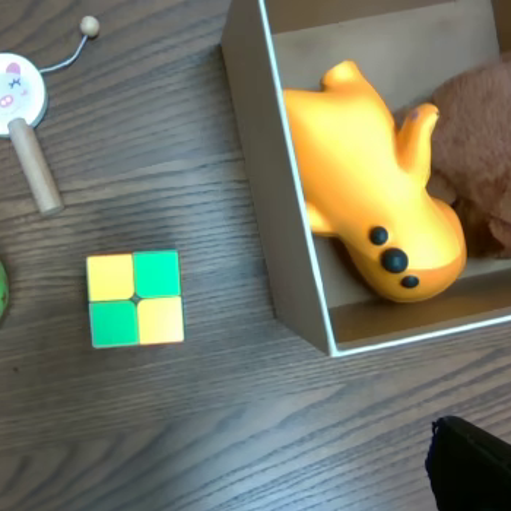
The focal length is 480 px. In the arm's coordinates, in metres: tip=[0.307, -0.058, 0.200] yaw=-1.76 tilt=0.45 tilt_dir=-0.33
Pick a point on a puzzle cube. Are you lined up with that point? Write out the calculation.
Puzzle cube: at (135, 298)
Where the gripper would land: (178, 323)
Gap right in the picture ≈ -0.023 m
Gap up in the picture ≈ 0.013 m
Picture right, in the arm's axes = (cos(yaw), sin(yaw)) = (cos(-1.76), sin(-1.76)) = (-0.188, -0.982)
Picture up, in the arm's axes = (-sin(yaw), cos(yaw)) = (0.982, -0.188)
Move = gap right * picture right + gap up * picture up = -0.023 * (-0.188, -0.982) + 0.013 * (0.982, -0.188) = (0.017, 0.020) m
New position = tip + move = (0.307, -0.058) + (0.017, 0.020) = (0.324, -0.038) m
Length of the move = sqrt(0.017^2 + 0.020^2) = 0.026 m
Lined up (within 0.02 m)? 0.026 >= 0.02, so no
